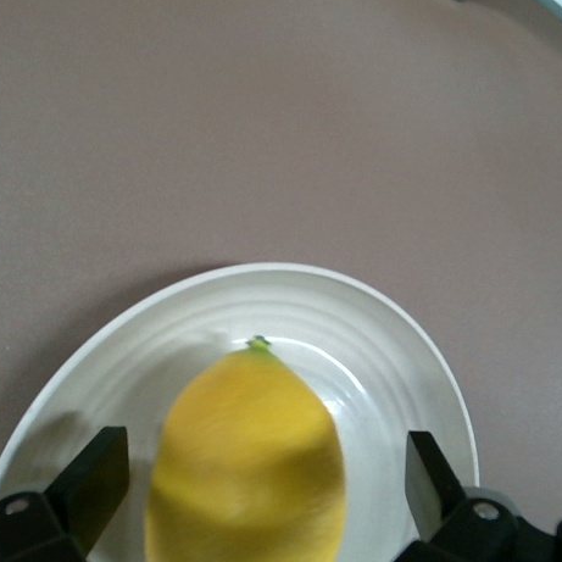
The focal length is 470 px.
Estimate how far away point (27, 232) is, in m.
0.166
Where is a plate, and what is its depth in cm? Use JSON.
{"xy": [371, 363], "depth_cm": 20.9}
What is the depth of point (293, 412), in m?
0.147
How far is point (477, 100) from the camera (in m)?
0.274
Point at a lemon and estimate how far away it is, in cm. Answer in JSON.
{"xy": [249, 477], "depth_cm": 13.5}
